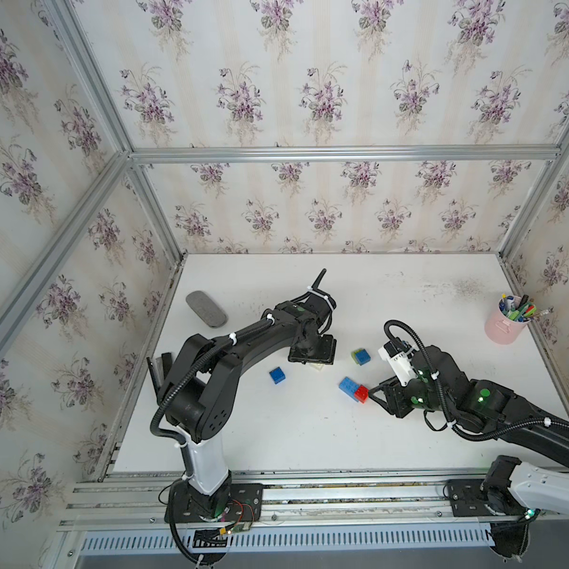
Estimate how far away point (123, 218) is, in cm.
93.2
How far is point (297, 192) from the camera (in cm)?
108.3
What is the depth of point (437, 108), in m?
0.908
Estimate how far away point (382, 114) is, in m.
0.917
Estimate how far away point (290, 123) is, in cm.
93.2
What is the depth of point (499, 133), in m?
0.953
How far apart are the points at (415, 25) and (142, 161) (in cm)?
76.7
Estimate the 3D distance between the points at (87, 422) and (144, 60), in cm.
85.7
